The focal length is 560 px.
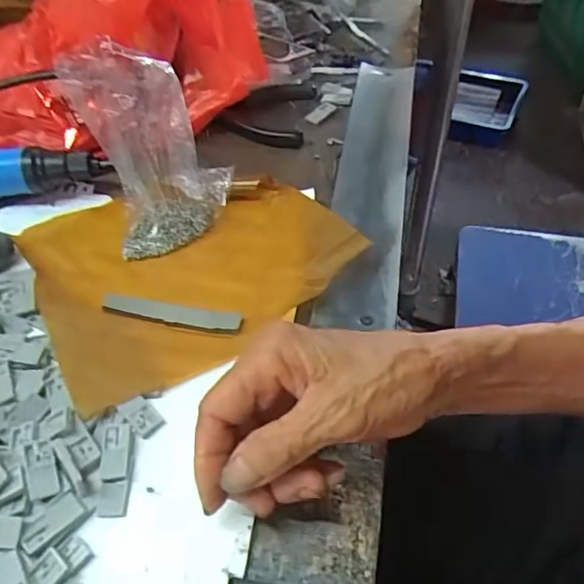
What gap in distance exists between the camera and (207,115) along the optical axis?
49.4 centimetres

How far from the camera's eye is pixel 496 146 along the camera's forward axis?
5.551ft

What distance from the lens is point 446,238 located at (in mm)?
1622

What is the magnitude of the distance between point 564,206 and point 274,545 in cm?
148.4

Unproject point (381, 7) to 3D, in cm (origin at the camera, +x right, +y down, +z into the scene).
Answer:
(11.3, -35.6, 70.7)

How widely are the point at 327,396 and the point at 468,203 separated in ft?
4.83

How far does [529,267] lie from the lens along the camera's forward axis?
1.18 meters

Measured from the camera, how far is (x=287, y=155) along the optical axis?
48.3cm

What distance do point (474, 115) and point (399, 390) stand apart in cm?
193.4

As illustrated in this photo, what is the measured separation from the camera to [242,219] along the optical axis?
1.358 feet

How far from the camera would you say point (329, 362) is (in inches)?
9.19

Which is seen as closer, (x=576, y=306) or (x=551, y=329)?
(x=551, y=329)

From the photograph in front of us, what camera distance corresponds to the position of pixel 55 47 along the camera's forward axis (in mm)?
555

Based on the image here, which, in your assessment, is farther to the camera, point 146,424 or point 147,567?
point 146,424

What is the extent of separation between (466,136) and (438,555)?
1600mm

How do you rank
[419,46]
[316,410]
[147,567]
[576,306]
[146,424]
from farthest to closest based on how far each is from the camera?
[576,306]
[419,46]
[146,424]
[147,567]
[316,410]

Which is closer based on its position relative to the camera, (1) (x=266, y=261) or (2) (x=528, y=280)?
(1) (x=266, y=261)

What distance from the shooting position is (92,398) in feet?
0.97

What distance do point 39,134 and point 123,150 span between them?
0.15 meters

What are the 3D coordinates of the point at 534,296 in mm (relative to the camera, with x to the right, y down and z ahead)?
(500, 10, 1163)

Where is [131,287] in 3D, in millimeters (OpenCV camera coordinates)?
(-107, -3, 375)

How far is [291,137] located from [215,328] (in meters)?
0.21

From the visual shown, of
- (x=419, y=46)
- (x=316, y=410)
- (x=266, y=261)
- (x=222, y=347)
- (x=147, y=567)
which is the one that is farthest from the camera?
(x=419, y=46)
